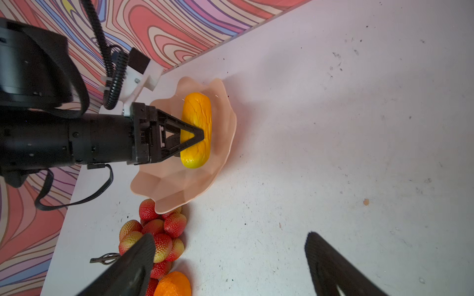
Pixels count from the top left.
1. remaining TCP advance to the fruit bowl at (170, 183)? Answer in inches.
The fruit bowl at (170, 183) is 8.3 in ahead.
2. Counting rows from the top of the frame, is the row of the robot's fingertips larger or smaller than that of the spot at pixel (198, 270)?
The row number is smaller for the robot's fingertips.
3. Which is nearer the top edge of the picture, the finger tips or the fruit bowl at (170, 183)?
The fruit bowl at (170, 183) is nearer the top of the picture than the finger tips.
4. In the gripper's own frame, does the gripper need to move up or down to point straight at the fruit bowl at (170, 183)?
Go down.
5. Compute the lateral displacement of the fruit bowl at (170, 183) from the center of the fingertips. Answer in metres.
Roughly 0.117 m to the left.
